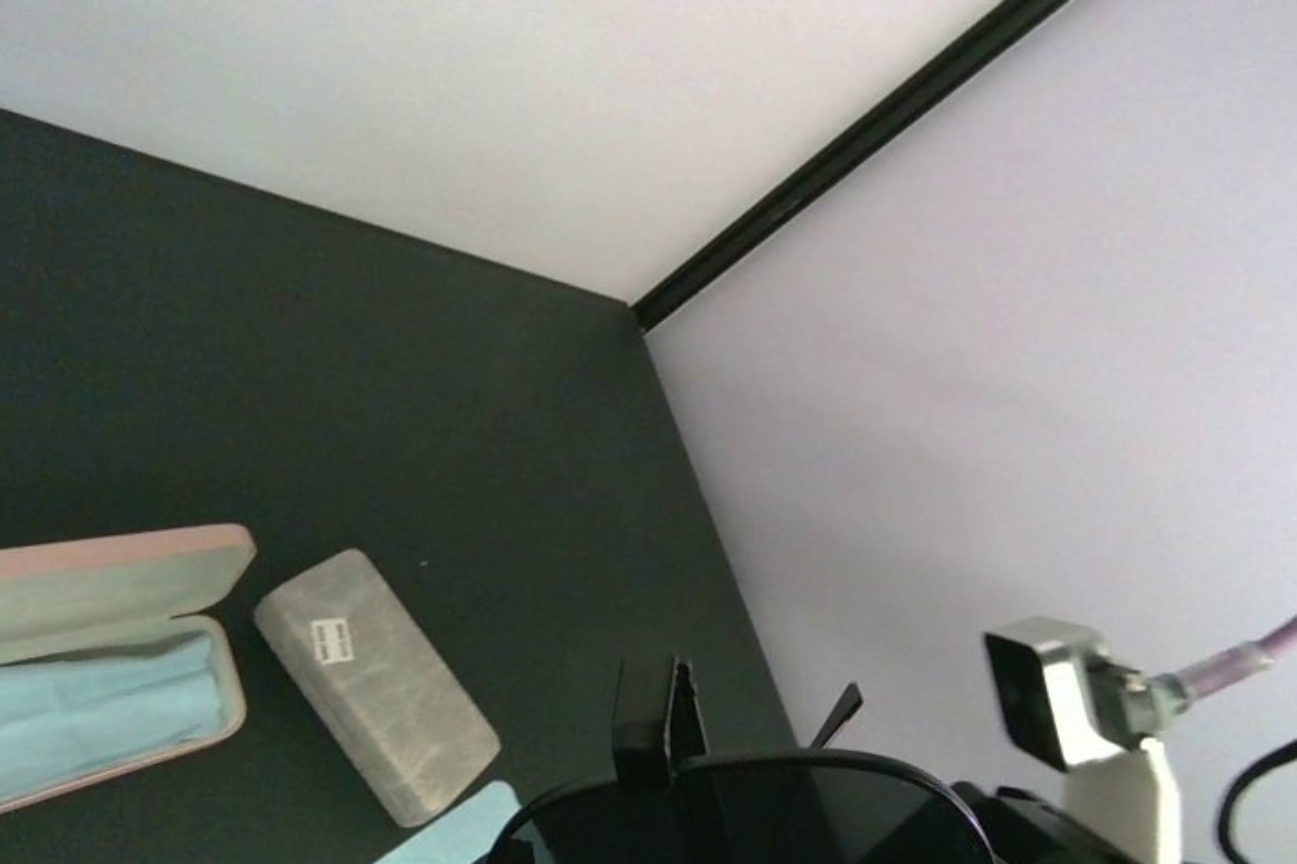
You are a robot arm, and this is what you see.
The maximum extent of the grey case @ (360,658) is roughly 16 cm.
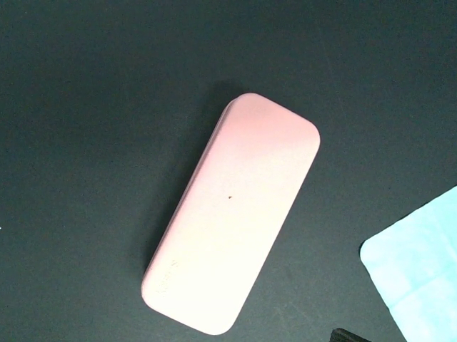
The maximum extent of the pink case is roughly 16 cm.
